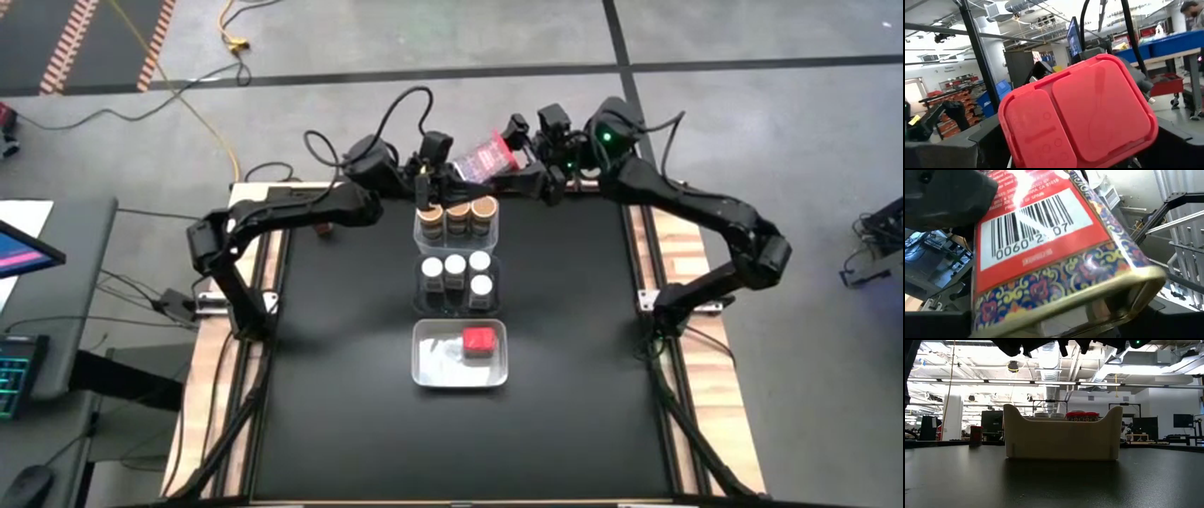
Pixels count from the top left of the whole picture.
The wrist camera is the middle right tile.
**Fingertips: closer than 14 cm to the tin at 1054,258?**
yes

